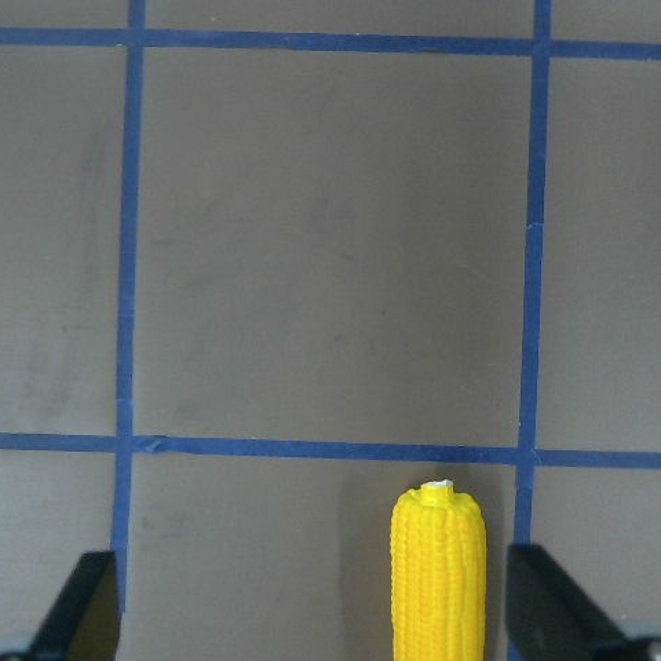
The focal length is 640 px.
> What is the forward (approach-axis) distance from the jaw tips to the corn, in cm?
Approximately 16.5 cm.
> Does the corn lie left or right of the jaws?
right
